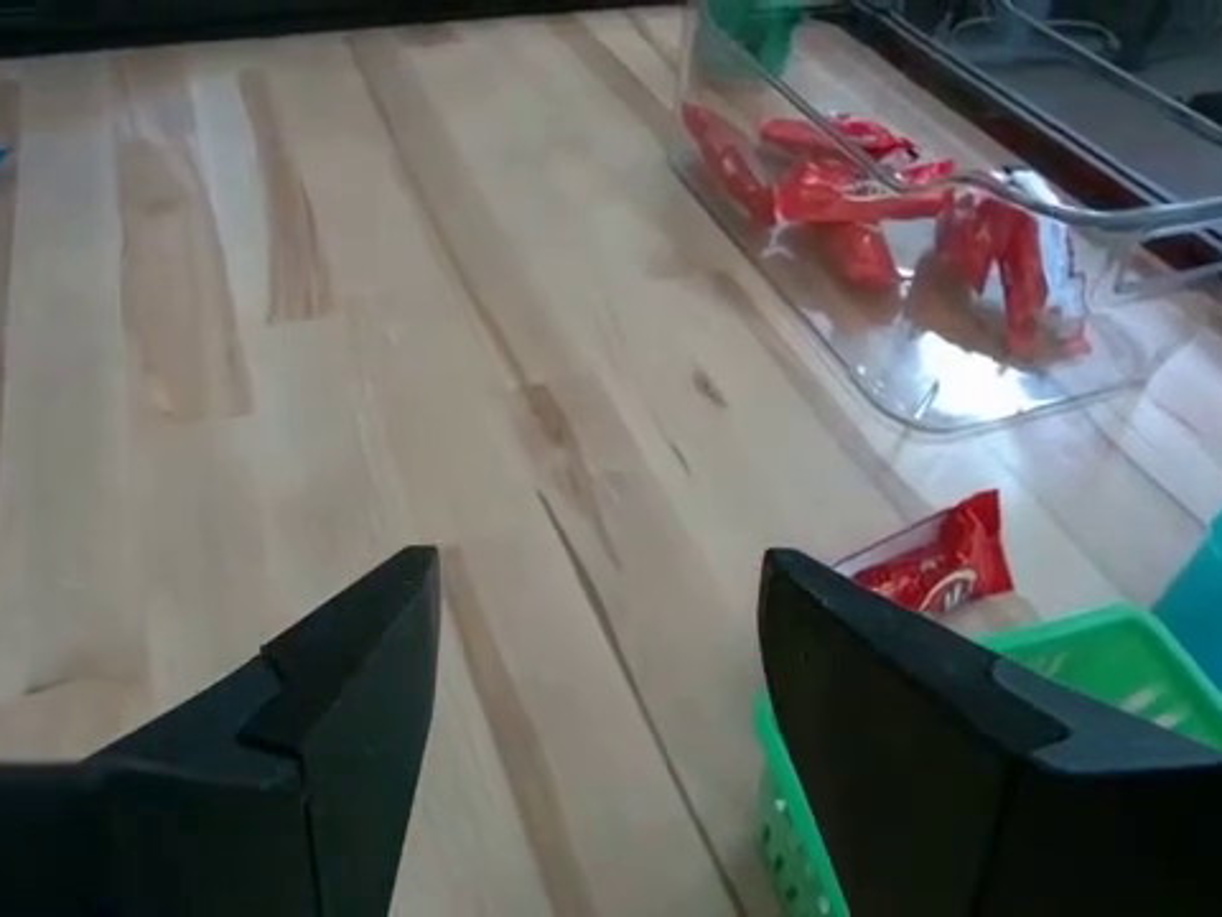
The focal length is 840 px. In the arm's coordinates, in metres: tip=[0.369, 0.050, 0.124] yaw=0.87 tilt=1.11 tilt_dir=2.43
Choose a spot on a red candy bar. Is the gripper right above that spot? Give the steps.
Red candy bar: pixel (938, 564)
Where the gripper would land: (570, 892)
Error right in the image ≈ 0.116 m
Error up in the image ≈ 0.091 m
Image right, in the arm's axes = (cos(yaw), sin(yaw)) = (cos(0.87), sin(0.87)) = (0.645, 0.764)
Image up, in the arm's axes = (-sin(yaw), cos(yaw)) = (-0.764, 0.645)
Move = error right × image right + error up × image up = 0.116 × (0.645, 0.764) + 0.091 × (-0.764, 0.645) = (0.005, 0.147) m
Target = tip + move = (0.369, 0.050) + (0.005, 0.147) = (0.374, 0.197) m
Length of the move = √(0.005² + 0.147²) = 0.147 m
Lined up (within 0.02 m)? 0.147 ≥ 0.02, so no
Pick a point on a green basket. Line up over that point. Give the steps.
Green basket: pixel (1108, 650)
Where the gripper would land: (570, 892)
Error right in the image ≈ 0.136 m
Error up in the image ≈ 0.047 m
Image right, in the arm's axes = (cos(yaw), sin(yaw)) = (cos(0.87), sin(0.87)) = (0.645, 0.764)
Image up, in the arm's axes = (-sin(yaw), cos(yaw)) = (-0.764, 0.645)
Move = error right × image right + error up × image up = 0.136 × (0.645, 0.764) + 0.047 × (-0.764, 0.645) = (0.052, 0.134) m
Target = tip + move = (0.369, 0.050) + (0.052, 0.134) = (0.421, 0.184) m
Length of the move = √(0.052² + 0.134²) = 0.144 m
Lined up before the move (within 0.02 m)? 0.144 ≥ 0.02, so no
